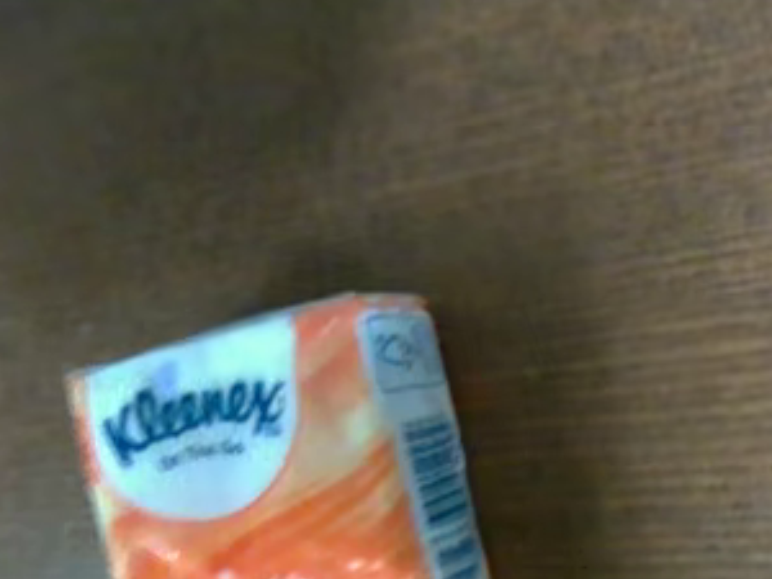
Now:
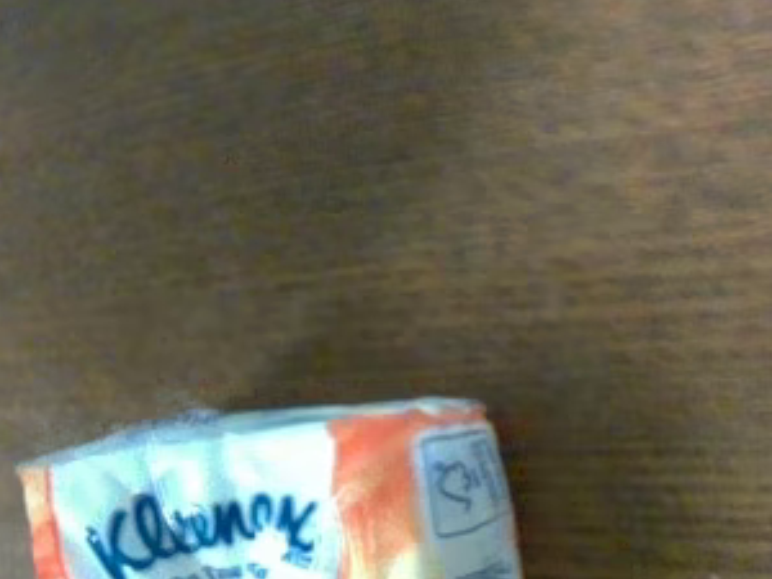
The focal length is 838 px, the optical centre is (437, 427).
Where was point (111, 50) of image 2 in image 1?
[45, 20]
